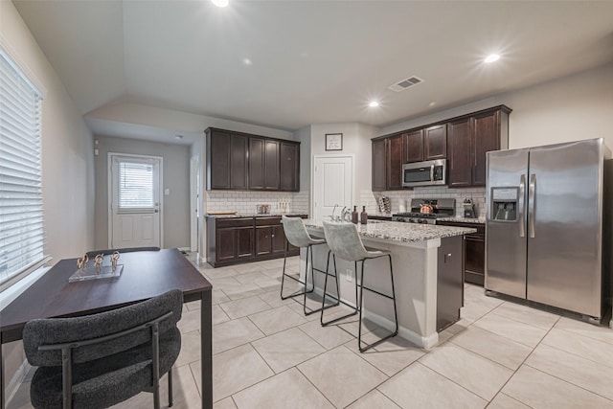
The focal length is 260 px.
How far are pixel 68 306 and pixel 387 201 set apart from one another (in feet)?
16.8

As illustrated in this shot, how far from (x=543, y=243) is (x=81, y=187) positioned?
19.4ft

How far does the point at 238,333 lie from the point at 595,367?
2.73 metres

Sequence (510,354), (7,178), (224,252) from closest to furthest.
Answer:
1. (7,178)
2. (510,354)
3. (224,252)

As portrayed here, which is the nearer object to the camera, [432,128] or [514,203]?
[514,203]

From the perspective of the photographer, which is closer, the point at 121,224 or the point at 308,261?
the point at 308,261

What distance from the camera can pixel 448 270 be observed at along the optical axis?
2.28 meters

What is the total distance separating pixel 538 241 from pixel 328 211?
3.31 m

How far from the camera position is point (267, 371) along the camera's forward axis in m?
1.81

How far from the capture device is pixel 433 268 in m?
2.11

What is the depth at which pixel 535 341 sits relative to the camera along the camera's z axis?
2180 millimetres

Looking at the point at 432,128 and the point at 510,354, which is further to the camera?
the point at 432,128

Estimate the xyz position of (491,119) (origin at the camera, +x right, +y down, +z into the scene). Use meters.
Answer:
(2.61, -1.20, 3.62)

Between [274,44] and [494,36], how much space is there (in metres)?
2.15

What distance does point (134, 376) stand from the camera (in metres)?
1.06

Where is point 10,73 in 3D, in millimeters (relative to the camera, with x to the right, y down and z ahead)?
(-1838, -813, 1592)

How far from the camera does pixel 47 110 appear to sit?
2242mm

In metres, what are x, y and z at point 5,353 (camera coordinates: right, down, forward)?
(-1.77, 0.88, 1.51)

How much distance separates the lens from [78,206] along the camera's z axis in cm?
336

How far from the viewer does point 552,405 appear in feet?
4.96

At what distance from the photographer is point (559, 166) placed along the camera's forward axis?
2672 mm

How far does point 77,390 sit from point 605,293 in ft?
14.2

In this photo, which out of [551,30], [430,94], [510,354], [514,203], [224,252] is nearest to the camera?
[510,354]
